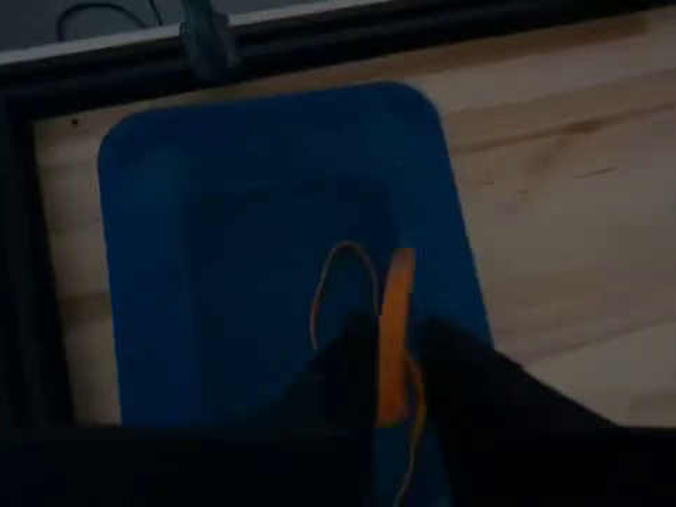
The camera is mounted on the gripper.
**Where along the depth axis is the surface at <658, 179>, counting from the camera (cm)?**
Around 24.2 cm.

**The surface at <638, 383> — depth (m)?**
Around 0.217 m.

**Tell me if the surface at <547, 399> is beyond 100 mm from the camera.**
Nope.

